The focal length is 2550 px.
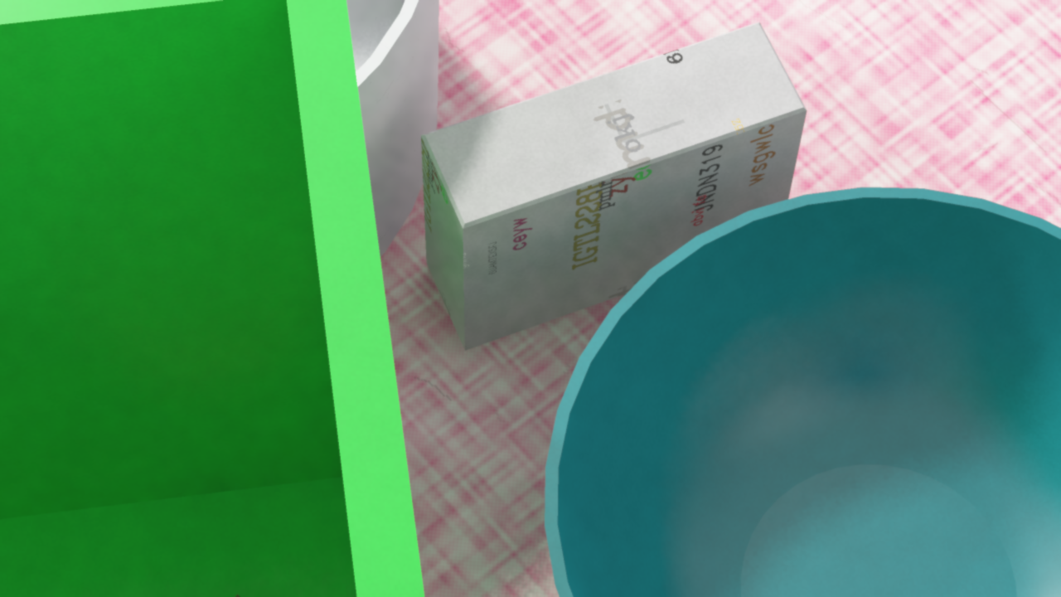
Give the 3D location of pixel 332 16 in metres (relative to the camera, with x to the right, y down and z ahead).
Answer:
(-0.036, -0.051, 0.463)

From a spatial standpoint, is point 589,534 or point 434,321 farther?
point 434,321

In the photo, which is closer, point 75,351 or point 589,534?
point 75,351

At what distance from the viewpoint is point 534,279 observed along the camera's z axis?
657mm

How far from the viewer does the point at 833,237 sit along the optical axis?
64.1cm

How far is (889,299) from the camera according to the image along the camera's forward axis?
25.70 inches

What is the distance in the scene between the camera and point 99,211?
1.715ft

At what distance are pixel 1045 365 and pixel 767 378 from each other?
0.070 m

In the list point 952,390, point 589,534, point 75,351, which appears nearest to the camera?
point 75,351

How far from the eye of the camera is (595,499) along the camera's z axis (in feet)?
2.033

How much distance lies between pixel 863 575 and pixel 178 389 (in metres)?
0.180

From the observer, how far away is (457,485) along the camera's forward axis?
25.95 inches

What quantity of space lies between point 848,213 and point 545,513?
0.113 m

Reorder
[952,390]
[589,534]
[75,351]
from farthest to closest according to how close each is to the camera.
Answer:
[952,390], [589,534], [75,351]

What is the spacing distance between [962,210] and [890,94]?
9.1cm

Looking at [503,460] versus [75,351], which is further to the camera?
[503,460]

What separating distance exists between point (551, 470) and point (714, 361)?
0.070 meters

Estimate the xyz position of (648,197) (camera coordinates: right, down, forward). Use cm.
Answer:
(3.0, -2.5, 64.2)

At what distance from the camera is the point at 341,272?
43.8 centimetres

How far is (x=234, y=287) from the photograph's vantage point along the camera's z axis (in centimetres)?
55.9

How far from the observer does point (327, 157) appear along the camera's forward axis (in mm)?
449

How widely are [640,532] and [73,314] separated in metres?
0.157

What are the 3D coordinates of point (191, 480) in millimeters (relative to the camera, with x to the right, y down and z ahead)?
(-86, 46, 645)
